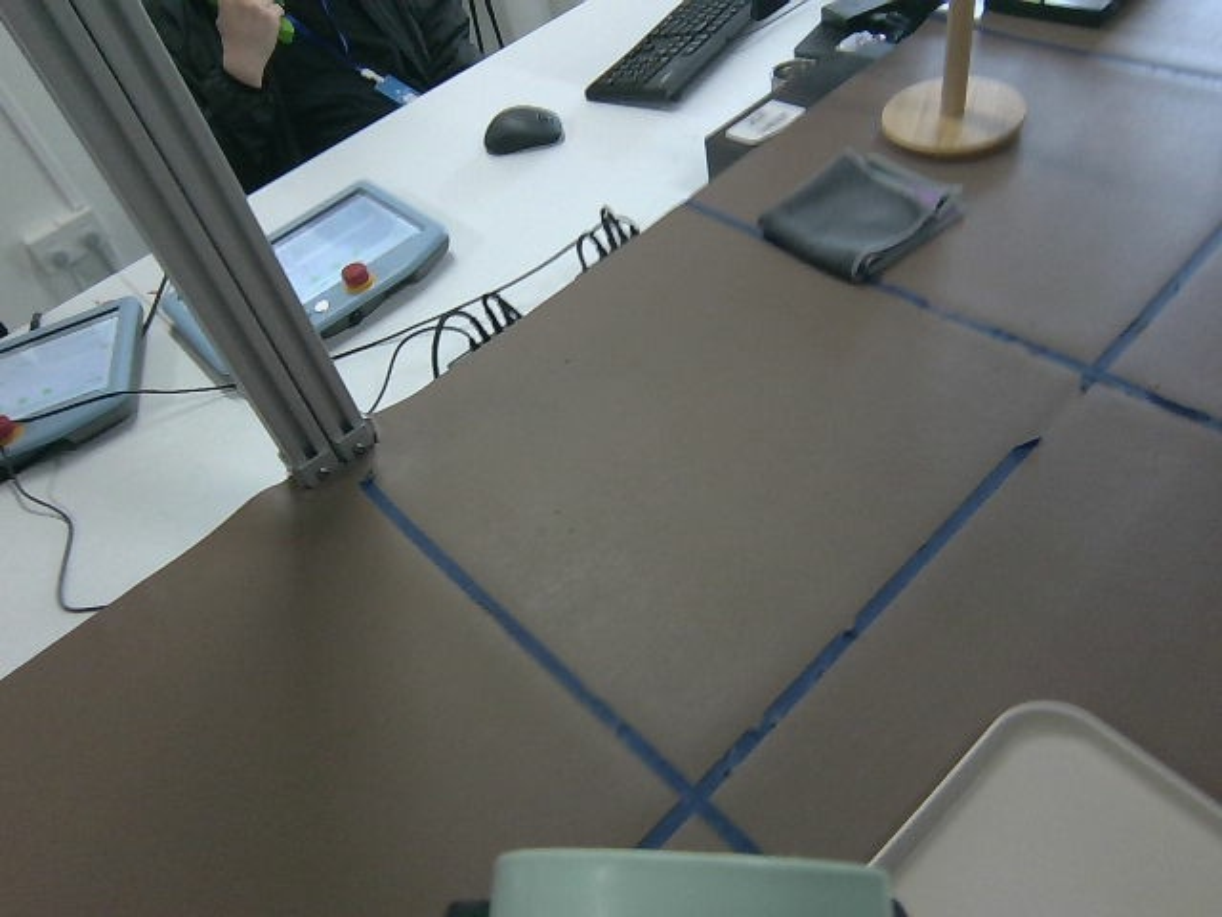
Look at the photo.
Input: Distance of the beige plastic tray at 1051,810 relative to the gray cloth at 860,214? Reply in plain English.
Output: The direct distance between the gray cloth at 860,214 and the beige plastic tray at 1051,810 works out to 56cm.
